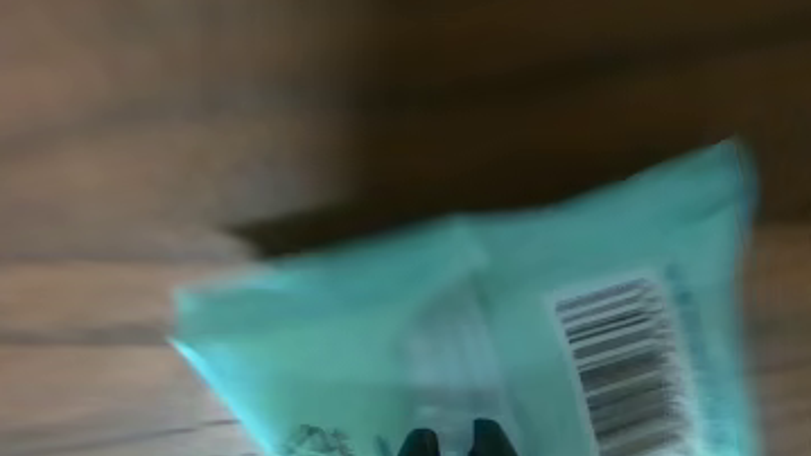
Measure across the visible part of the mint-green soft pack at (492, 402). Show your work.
Physical span ≈ 8.6 cm
Edge pixels: (240, 418), (743, 387)
Apparent span = sqrt((743 - 240)^2 + (418 - 387)^2) = 504 px
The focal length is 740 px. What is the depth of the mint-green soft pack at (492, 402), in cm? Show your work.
Distance from the camera = focal length * physical span / apparent span = 740 * 8.6 / 504 = 12.6 cm
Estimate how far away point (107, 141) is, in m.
0.12
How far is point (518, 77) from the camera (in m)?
0.12
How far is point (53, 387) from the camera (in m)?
0.13
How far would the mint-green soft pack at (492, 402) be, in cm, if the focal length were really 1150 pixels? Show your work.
Distance from the camera = focal length * physical span / apparent span = 1150 * 8.6 / 504 = 19.6 cm
